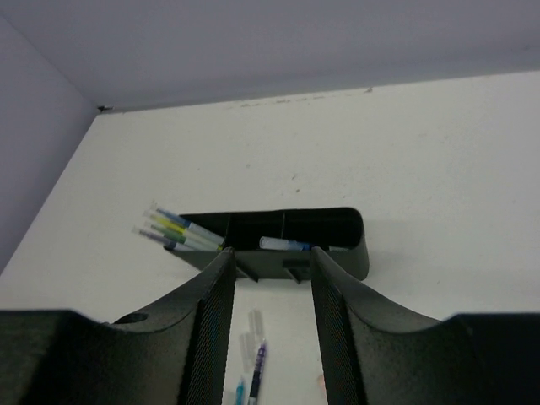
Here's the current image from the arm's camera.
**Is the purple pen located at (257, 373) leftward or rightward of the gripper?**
Left

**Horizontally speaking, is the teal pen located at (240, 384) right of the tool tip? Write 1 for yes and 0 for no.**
0

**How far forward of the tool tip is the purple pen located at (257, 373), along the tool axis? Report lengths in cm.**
1.6 centimeters

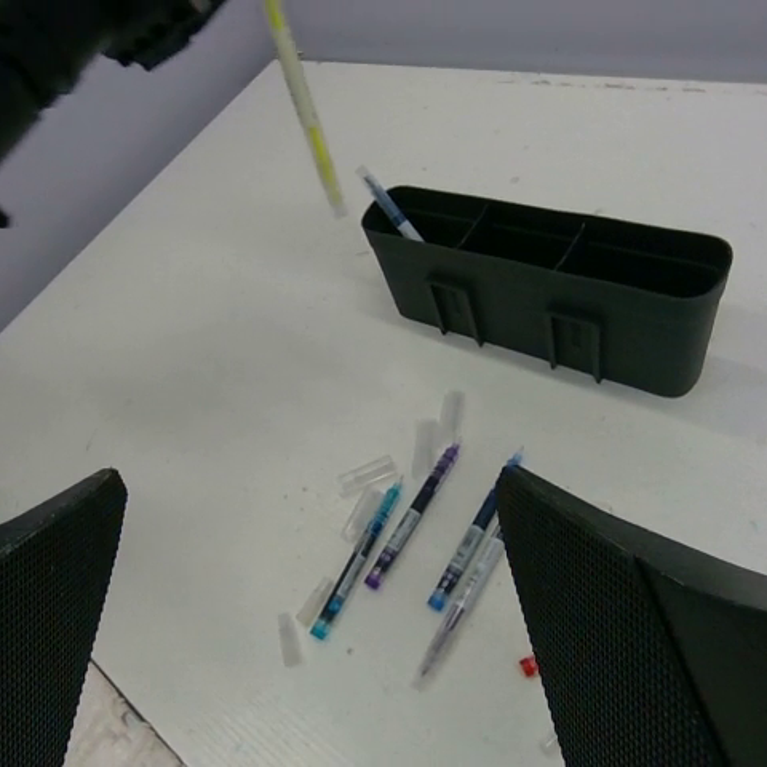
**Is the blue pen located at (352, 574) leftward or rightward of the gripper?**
Right

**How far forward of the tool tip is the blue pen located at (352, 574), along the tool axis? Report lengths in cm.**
9.1 centimeters

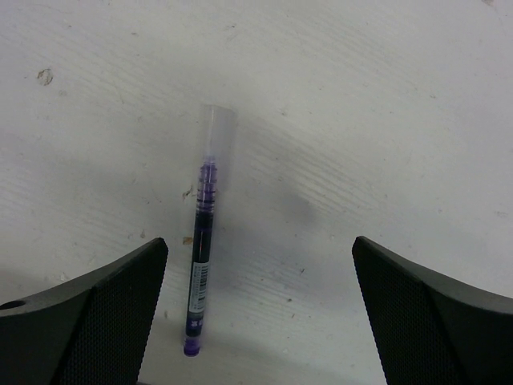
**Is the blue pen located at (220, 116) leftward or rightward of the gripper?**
Left

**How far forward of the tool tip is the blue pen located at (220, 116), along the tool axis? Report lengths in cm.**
5.7 centimeters

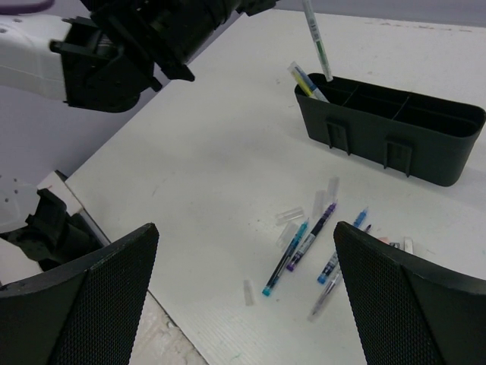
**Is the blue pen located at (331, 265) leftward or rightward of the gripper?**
Right

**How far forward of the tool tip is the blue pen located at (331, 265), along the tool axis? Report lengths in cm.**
8.4 centimeters

